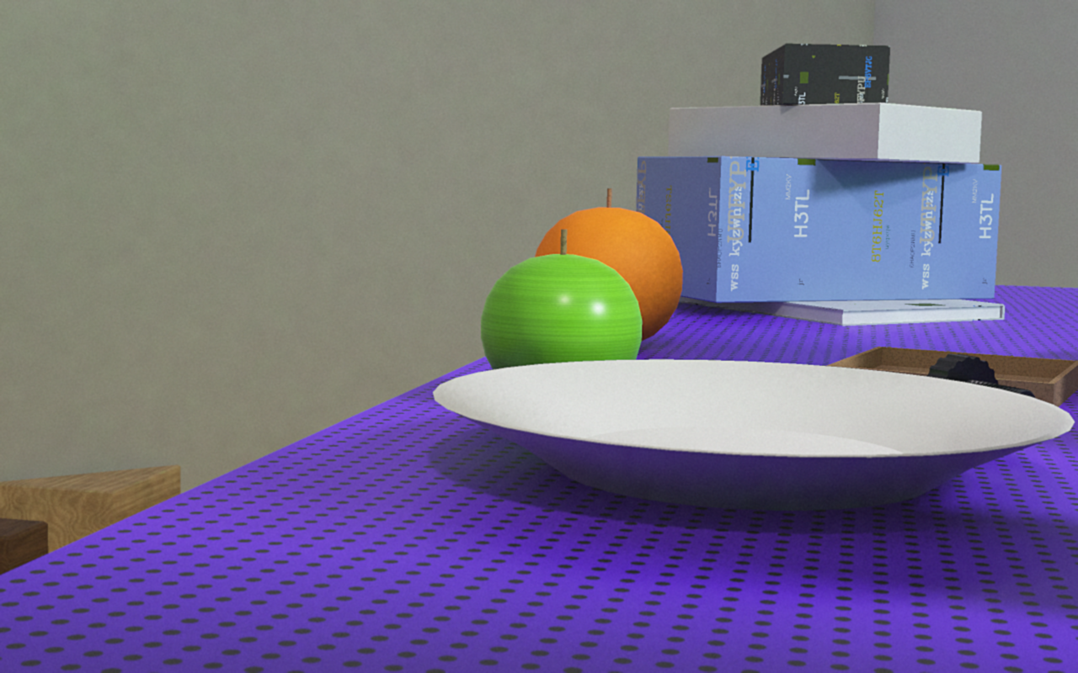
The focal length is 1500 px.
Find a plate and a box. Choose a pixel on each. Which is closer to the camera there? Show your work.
Plate: at (751, 424), depth ≈ 52.9 cm
Box: at (828, 132), depth ≈ 99.0 cm
Comparison: 52.9 < 99.0
Closer: plate
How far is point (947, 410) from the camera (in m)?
0.505
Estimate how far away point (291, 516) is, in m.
0.393
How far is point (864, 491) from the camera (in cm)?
40.8
